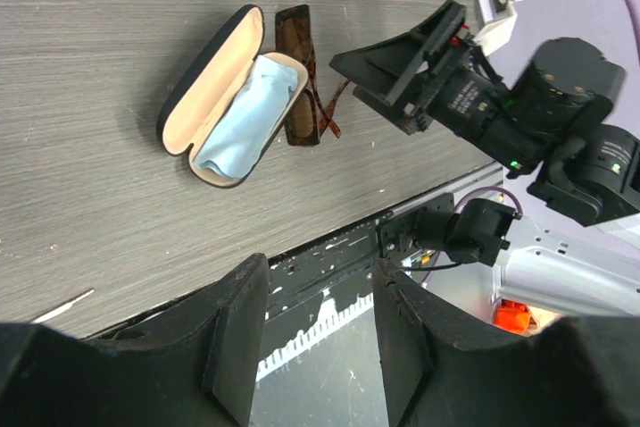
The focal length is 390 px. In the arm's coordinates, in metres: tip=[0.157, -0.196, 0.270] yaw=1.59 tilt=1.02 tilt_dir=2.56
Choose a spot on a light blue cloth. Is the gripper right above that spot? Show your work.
Light blue cloth: at (232, 147)
Going straight down, the gripper lands at: (123, 217)
Error right in the image ≈ 0.090 m
Error up in the image ≈ 0.063 m
Image right, in the arm's axes = (cos(yaw), sin(yaw)) = (cos(1.59), sin(1.59)) = (-0.019, 1.000)
Image up, in the arm's axes = (-sin(yaw), cos(yaw)) = (-1.000, -0.019)
Move = error right × image right + error up × image up = 0.090 × (-0.019, 1.000) + 0.063 × (-1.000, -0.019) = (-0.065, 0.089) m
New position = tip + move = (0.157, -0.196) + (-0.065, 0.089) = (0.092, -0.107) m
Length of the move = √((-0.065)² + 0.089²) = 0.110 m
Lined up (within 0.02 m)? 0.110 ≥ 0.02, so no
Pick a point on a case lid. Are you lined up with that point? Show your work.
Case lid: at (211, 82)
Going straight down, the gripper lands at: (123, 217)
Error right in the image ≈ 0.065 m
Error up in the image ≈ 0.119 m
Image right, in the arm's axes = (cos(yaw), sin(yaw)) = (cos(1.59), sin(1.59)) = (-0.019, 1.000)
Image up, in the arm's axes = (-sin(yaw), cos(yaw)) = (-1.000, -0.019)
Move = error right × image right + error up × image up = 0.065 × (-0.019, 1.000) + 0.119 × (-1.000, -0.019) = (-0.120, 0.063) m
New position = tip + move = (0.157, -0.196) + (-0.120, 0.063) = (0.037, -0.133) m
Length of the move = √((-0.120)² + 0.063²) = 0.136 m
Lined up (within 0.02 m)? 0.136 ≥ 0.02, so no
